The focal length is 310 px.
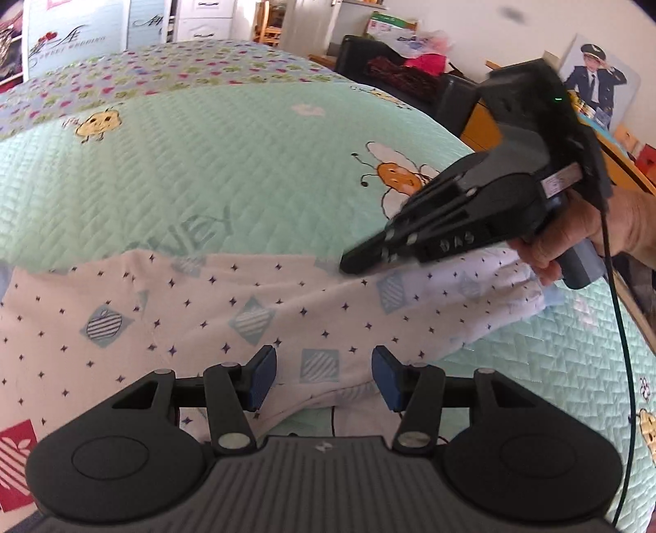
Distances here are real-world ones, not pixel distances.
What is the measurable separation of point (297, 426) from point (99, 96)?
65.7 centimetres

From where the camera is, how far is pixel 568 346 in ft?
0.74

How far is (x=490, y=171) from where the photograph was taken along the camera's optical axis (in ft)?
0.48

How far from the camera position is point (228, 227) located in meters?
0.23

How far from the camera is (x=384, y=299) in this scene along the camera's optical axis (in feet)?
0.68

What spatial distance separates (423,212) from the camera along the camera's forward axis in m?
0.19

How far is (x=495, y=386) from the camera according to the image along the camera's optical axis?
8.2 centimetres

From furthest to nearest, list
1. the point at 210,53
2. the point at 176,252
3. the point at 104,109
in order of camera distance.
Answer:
the point at 210,53, the point at 104,109, the point at 176,252

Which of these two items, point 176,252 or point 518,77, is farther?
point 176,252

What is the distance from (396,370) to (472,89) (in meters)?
1.23

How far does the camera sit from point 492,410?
0.07m

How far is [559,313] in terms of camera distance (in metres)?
0.25

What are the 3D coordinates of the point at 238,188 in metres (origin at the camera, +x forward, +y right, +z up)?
(0.261, -0.077, 0.082)

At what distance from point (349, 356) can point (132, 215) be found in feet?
0.66

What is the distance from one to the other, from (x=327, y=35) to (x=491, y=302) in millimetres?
2396

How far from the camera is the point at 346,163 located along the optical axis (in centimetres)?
33.7

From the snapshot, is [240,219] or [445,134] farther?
[445,134]

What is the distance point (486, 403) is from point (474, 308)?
17.5cm

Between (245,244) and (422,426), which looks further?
(245,244)

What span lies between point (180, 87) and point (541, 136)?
58.4 cm

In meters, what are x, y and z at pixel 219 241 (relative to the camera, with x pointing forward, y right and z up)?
(0.212, -0.075, 0.027)

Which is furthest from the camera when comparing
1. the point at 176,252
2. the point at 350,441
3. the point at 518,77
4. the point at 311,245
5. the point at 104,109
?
the point at 104,109

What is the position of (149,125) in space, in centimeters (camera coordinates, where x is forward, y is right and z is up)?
(31.9, -22.9, 20.2)
